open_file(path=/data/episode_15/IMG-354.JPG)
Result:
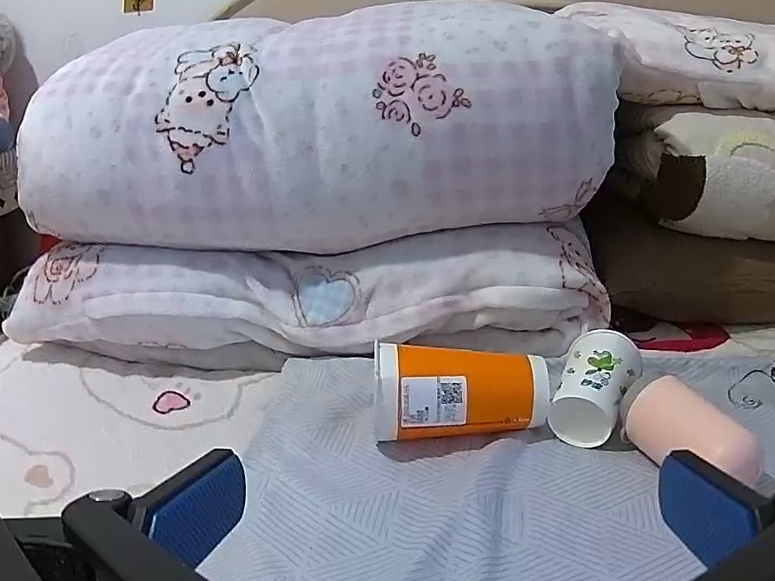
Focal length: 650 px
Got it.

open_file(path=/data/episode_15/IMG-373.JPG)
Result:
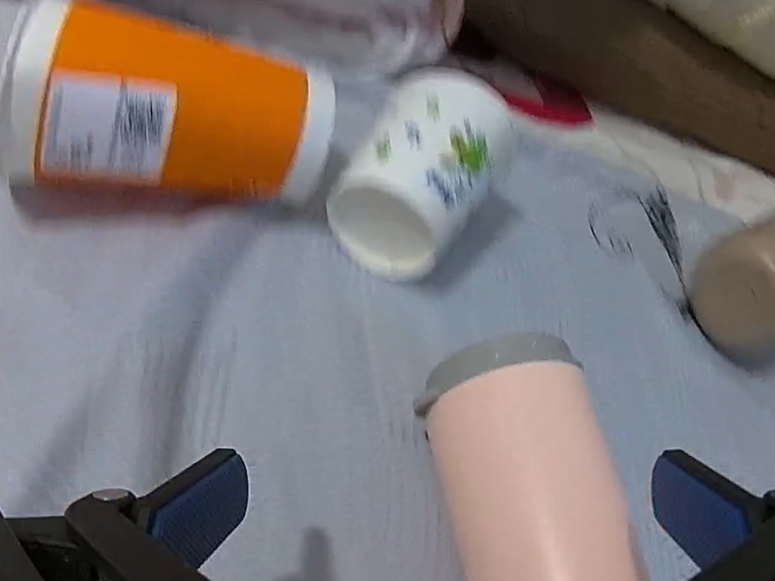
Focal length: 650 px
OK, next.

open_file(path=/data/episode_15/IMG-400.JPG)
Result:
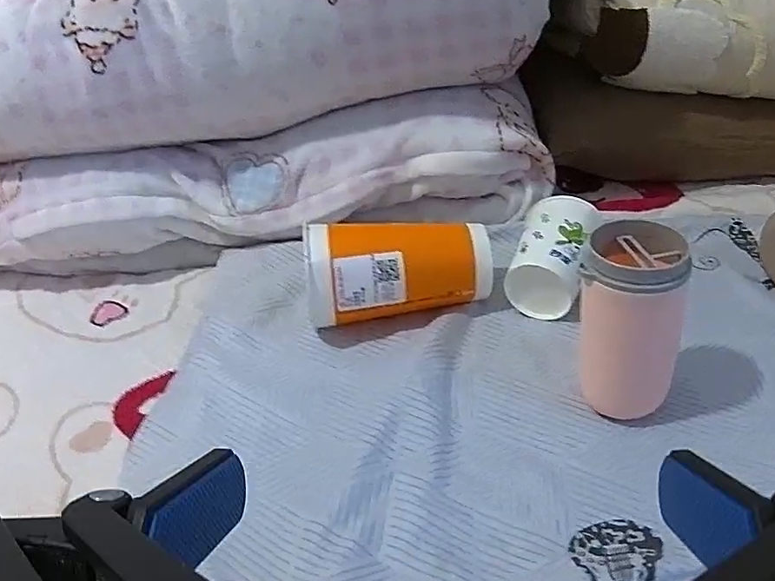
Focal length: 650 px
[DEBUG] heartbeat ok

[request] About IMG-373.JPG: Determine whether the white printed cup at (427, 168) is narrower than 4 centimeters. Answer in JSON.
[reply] {"value": false}
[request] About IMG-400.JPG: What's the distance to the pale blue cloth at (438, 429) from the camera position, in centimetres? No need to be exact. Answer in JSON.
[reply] {"value_cm": 40}
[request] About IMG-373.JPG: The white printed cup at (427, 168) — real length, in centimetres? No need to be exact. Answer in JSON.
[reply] {"value_cm": 11}
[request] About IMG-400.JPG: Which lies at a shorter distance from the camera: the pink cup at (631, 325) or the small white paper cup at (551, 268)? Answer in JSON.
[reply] {"value": "pink cup"}
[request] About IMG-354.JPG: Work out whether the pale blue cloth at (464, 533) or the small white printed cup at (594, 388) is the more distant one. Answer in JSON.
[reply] {"value": "small white printed cup"}
